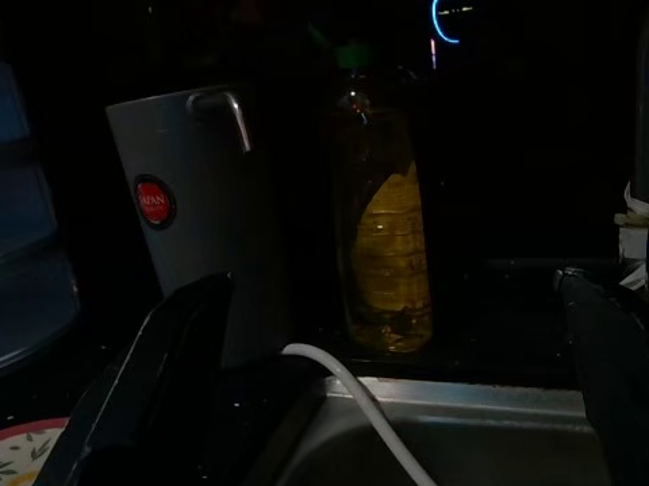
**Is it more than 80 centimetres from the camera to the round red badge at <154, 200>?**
no

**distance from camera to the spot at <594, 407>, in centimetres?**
approx. 9.3 centimetres

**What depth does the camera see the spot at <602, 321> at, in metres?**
approx. 0.089 metres

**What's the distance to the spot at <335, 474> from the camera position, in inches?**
approx. 16.4 inches

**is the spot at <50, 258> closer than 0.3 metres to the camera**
no

